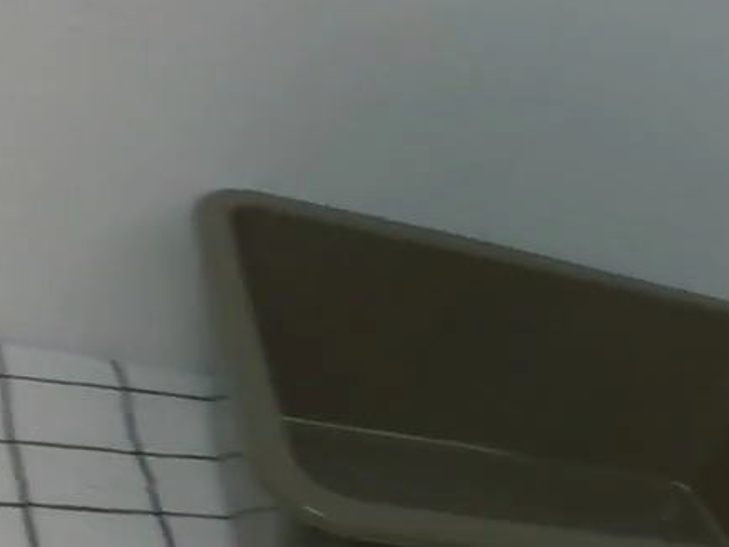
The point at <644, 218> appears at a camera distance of 68.9 cm.
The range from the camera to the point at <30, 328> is 63.9 cm.
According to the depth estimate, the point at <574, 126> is 65.5 cm from the camera.
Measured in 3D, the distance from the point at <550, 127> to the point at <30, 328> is 23.3 cm.
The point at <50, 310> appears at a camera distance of 63.7 cm.
